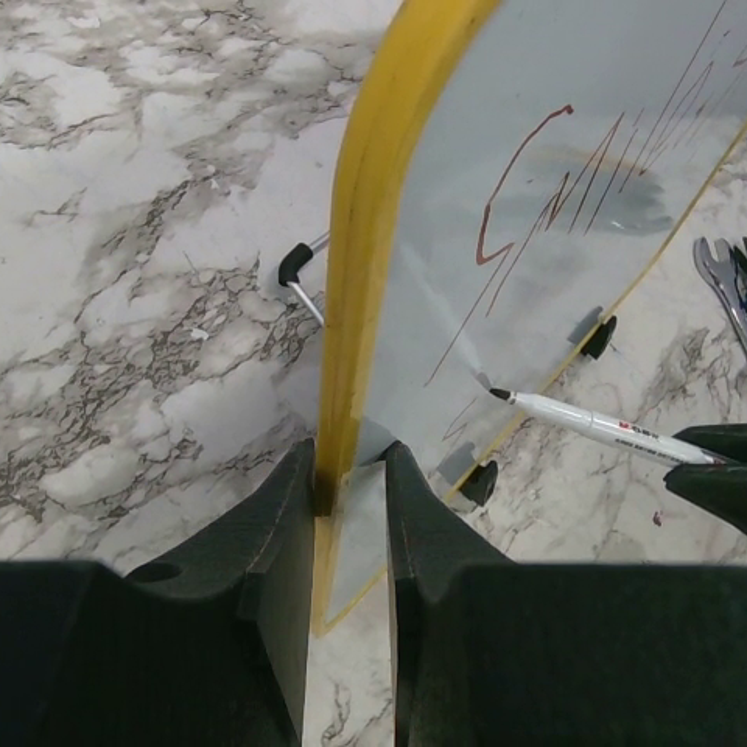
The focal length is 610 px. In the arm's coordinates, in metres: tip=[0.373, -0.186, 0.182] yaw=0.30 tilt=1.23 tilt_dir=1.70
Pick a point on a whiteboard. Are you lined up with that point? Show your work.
Whiteboard: at (578, 131)
Where the gripper would land, going straight down: (352, 458)
Error right in the image ≈ 0.017 m
Error up in the image ≈ 0.051 m
Image right, in the arm's axes = (cos(yaw), sin(yaw)) = (cos(0.30), sin(0.30)) = (0.955, 0.296)
Image up, in the arm's axes = (-sin(yaw), cos(yaw)) = (-0.296, 0.955)
Move = error right · image right + error up · image up = 0.017 · (0.955, 0.296) + 0.051 · (-0.296, 0.955) = (0.001, 0.054) m
New position = tip + move = (0.373, -0.186) + (0.001, 0.054) = (0.374, -0.132) m
Distance to move = √(0.001² + 0.054²) = 0.054 m
Lined up (within 0.02 m)? 0.054 ≥ 0.02, so no
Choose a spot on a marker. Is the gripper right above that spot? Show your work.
Marker: at (612, 431)
Where the gripper would land, going straight down: (352, 458)
Error right in the image ≈ 0.100 m
Error up in the image ≈ 0.018 m
Image right, in the arm's axes = (cos(yaw), sin(yaw)) = (cos(0.30), sin(0.30)) = (0.955, 0.296)
Image up, in the arm's axes = (-sin(yaw), cos(yaw)) = (-0.296, 0.955)
Move = error right · image right + error up · image up = 0.100 · (0.955, 0.296) + 0.018 · (-0.296, 0.955) = (0.090, 0.047) m
New position = tip + move = (0.373, -0.186) + (0.090, 0.047) = (0.463, -0.139) m
Distance to move = √(0.090² + 0.047²) = 0.102 m
Lined up (within 0.02 m)? 0.102 ≥ 0.02, so no
